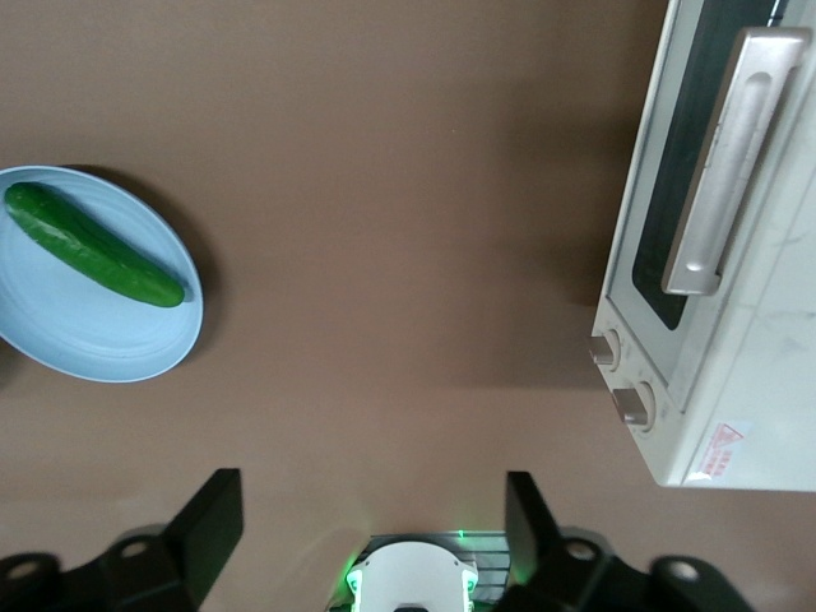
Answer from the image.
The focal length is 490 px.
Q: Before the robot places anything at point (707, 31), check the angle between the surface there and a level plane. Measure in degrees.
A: approximately 84°
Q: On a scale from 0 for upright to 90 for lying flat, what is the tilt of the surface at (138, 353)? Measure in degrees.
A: approximately 68°
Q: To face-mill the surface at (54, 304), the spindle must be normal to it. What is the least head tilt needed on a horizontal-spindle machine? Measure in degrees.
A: approximately 87°
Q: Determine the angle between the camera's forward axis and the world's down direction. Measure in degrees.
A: approximately 29°
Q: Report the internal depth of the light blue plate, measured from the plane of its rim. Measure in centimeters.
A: approximately 1.8 centimeters
